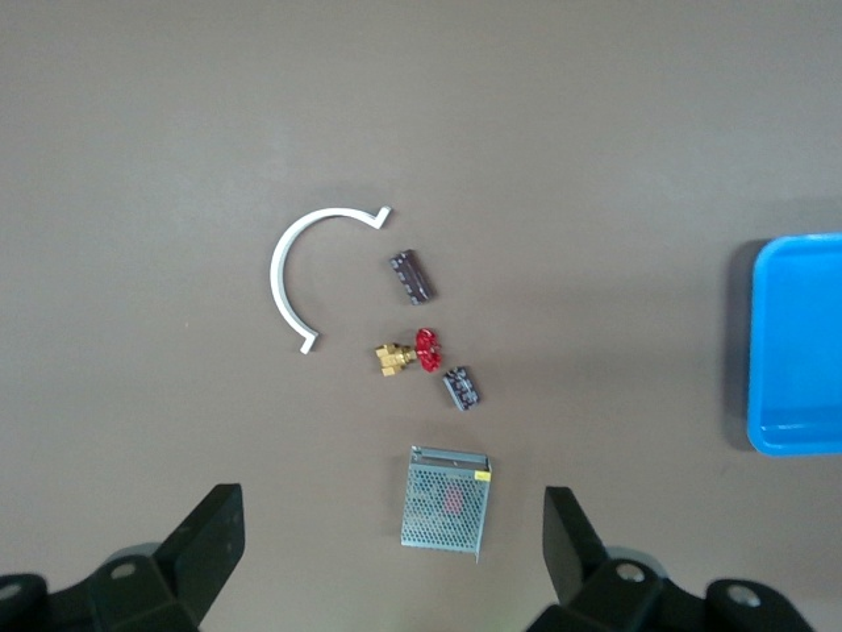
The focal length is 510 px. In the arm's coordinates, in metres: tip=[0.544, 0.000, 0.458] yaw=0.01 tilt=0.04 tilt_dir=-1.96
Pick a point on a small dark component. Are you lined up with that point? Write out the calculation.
Small dark component: at (404, 262)
Where the gripper would land: (422, 326)
Gap right in the image ≈ -0.019 m
Gap up in the image ≈ 0.078 m
Image right, in the arm's axes = (cos(yaw), sin(yaw)) = (cos(0.01), sin(0.01)) = (1.000, 0.010)
Image up, in the arm's axes = (-sin(yaw), cos(yaw)) = (-0.010, 1.000)
Move = gap right × image right + gap up × image up = -0.019 × (1.000, 0.010) + 0.078 × (-0.010, 1.000) = (-0.020, 0.078) m
New position = tip + move = (0.544, 0.000) + (-0.020, 0.078) = (0.524, 0.078) m
Length of the move = √((-0.020)² + 0.078²) = 0.081 m
Lined up (within 0.02 m)? 0.081 ≥ 0.02, so no
